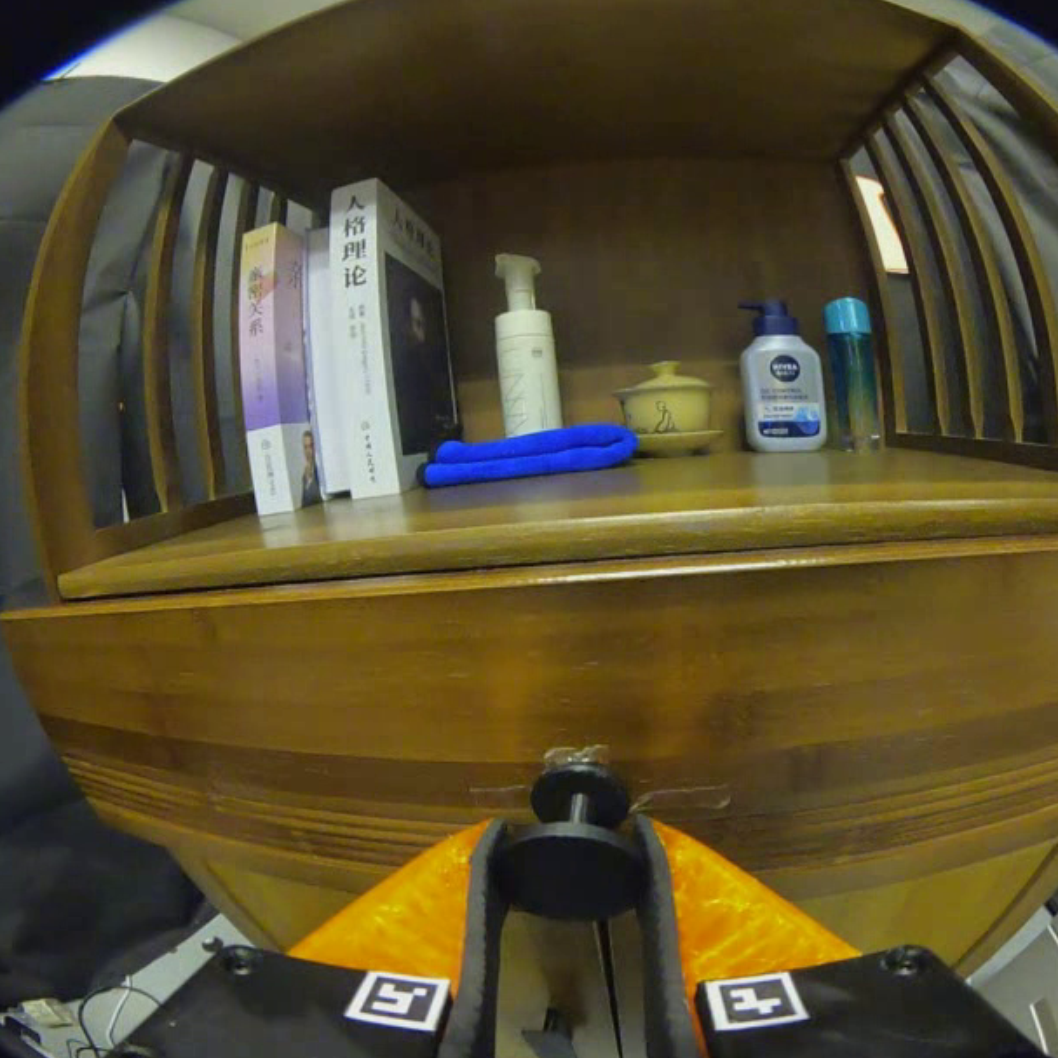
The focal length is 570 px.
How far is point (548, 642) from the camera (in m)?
0.157
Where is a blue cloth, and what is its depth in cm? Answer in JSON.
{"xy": [565, 448], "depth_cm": 34.5}
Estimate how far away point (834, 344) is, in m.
0.370
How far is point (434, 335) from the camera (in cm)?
41.0
